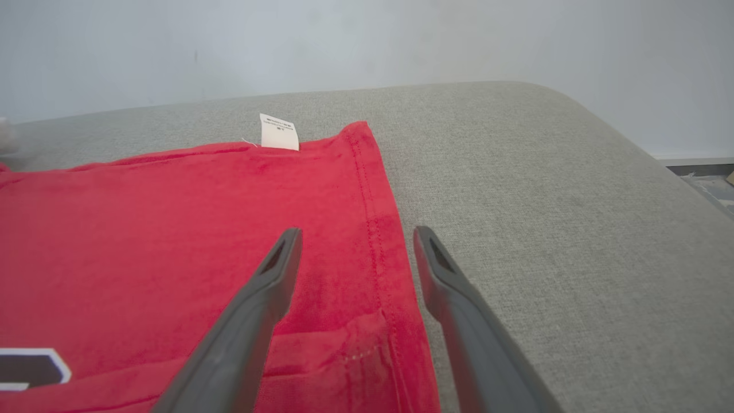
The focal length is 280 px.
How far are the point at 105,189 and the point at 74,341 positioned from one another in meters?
0.100

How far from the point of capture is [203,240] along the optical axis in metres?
0.147

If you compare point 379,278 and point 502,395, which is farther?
point 379,278

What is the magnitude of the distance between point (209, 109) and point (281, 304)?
225mm

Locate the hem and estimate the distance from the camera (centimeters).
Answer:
(383, 241), 14.1 centimeters

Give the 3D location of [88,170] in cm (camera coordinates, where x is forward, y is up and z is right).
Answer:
(18.6, 2.5, -19.0)

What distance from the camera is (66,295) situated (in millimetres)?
125

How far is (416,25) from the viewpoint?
461 mm

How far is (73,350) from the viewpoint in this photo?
4.30 inches

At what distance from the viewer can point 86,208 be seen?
0.532 feet

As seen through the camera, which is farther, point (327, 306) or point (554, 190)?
point (554, 190)

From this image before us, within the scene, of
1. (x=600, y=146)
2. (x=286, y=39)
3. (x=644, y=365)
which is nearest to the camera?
(x=644, y=365)

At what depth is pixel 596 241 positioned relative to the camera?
14.4 cm

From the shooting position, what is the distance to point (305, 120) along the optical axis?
0.741 feet

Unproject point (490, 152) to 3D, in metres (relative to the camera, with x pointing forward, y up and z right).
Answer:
(0.195, 0.037, 0.087)

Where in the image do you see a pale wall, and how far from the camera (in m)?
(344, 40), 0.471 m

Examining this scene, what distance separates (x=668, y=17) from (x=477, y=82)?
50.2 centimetres

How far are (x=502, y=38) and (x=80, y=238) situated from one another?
23.77 inches

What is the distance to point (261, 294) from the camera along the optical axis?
74mm
